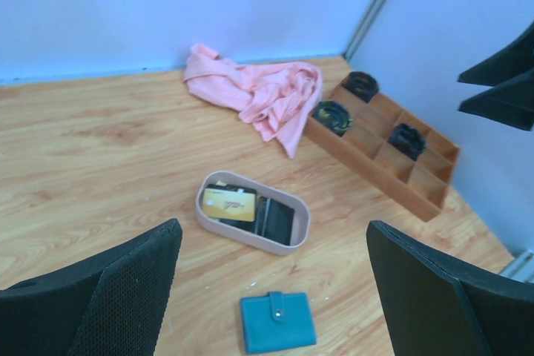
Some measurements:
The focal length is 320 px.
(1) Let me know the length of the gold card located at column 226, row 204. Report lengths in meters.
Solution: 0.087 m
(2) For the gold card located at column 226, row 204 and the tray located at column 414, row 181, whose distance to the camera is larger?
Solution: the tray
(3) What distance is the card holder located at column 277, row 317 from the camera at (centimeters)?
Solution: 45.9 cm
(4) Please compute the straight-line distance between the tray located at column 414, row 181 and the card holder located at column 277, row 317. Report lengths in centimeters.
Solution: 44.8 cm
